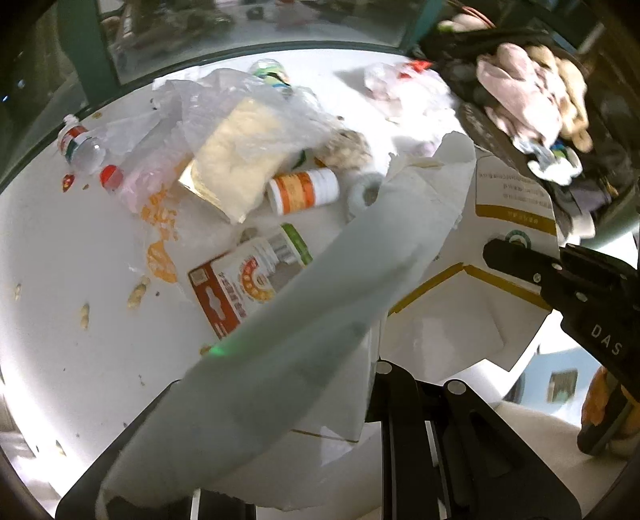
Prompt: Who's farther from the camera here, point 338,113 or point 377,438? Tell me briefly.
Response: Seen from the camera, of point 338,113 and point 377,438 the further one is point 338,113.

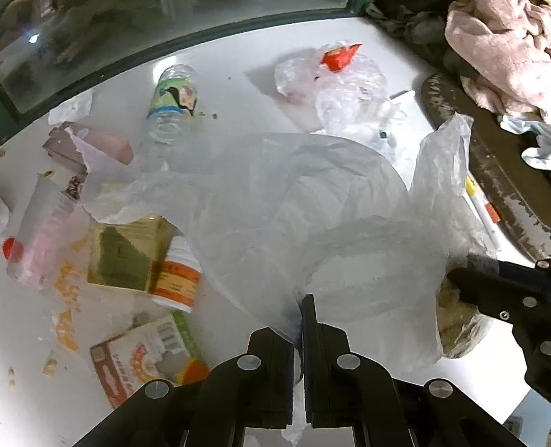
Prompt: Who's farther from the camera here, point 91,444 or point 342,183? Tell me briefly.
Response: Seen from the camera, of point 91,444 and point 342,183 the further one is point 342,183.

